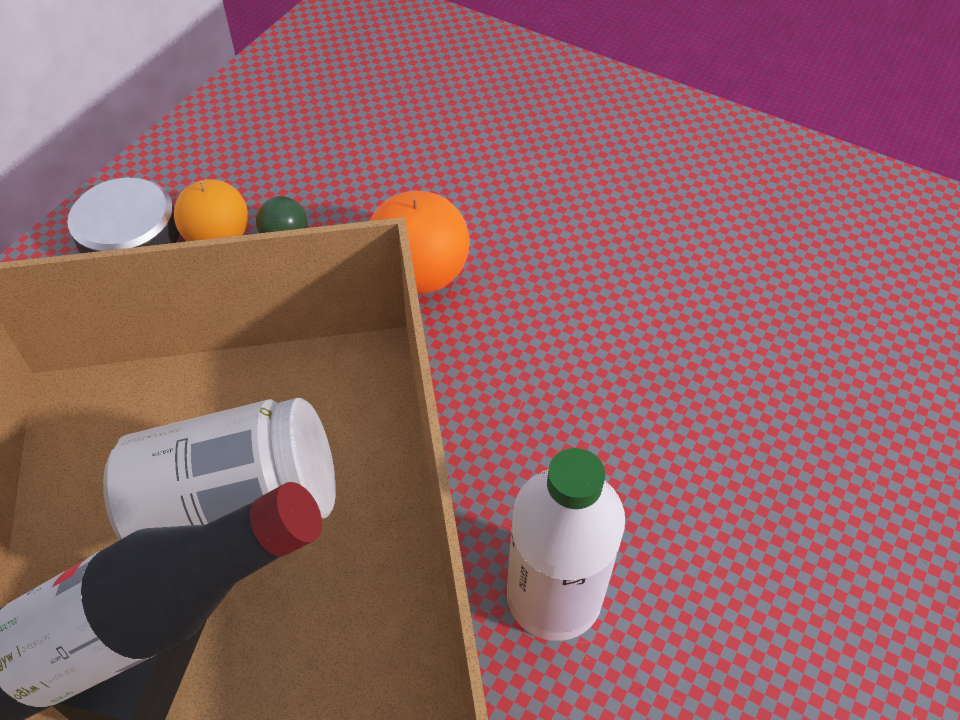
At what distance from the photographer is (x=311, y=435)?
573 millimetres

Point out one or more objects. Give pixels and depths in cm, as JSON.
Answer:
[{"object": "bottle", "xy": [139, 598], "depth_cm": 45.0}, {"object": "jar", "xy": [216, 465], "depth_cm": 53.8}]

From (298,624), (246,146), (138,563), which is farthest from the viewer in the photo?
(246,146)

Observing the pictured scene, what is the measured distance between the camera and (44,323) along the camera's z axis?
692mm

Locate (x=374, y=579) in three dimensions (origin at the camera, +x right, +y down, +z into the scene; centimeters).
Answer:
(-7.0, 14.7, 63.8)

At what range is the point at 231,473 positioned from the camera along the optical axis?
536mm

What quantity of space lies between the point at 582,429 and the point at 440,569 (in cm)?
15.3

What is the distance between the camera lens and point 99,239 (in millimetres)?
774

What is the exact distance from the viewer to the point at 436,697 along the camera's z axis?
593 millimetres

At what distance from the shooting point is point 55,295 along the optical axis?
0.671 m

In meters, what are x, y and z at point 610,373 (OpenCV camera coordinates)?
(0.101, 0.010, 0.743)

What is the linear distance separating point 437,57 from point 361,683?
63.4 centimetres

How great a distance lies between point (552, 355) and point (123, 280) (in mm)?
322

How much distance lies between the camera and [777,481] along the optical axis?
27.10 inches

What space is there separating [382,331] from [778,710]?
1.292 feet

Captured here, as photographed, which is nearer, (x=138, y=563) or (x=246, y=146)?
(x=138, y=563)

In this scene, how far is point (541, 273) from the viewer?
0.803 m

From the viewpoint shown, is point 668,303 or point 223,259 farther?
point 668,303
